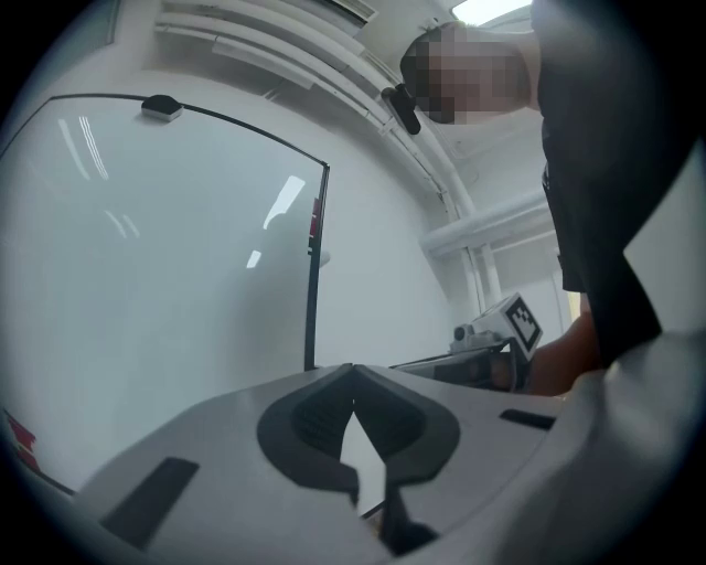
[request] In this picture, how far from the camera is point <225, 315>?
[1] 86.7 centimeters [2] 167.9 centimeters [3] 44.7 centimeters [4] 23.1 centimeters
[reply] 4
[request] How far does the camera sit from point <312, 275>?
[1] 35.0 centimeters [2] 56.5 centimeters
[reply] 1
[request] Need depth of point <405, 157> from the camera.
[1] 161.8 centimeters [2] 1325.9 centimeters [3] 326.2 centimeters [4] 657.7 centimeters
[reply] 1
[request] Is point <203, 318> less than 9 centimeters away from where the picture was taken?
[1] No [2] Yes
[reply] 1
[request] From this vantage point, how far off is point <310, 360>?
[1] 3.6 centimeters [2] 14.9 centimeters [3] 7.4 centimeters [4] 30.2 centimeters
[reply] 4
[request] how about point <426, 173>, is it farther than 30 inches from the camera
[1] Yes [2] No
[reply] 1
